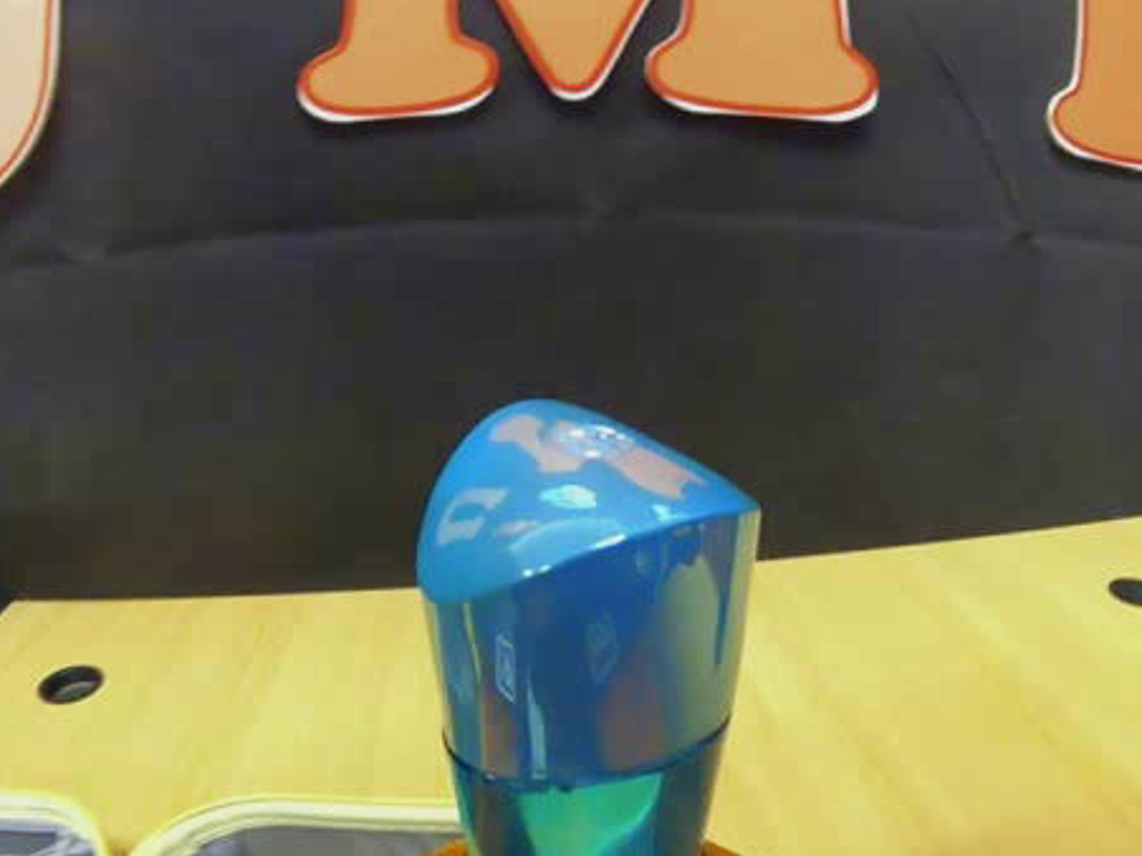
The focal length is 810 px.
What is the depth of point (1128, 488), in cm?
71.1
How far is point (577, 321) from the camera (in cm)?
56.4
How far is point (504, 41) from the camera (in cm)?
44.3
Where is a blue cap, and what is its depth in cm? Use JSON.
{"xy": [589, 529], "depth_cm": 7.9}
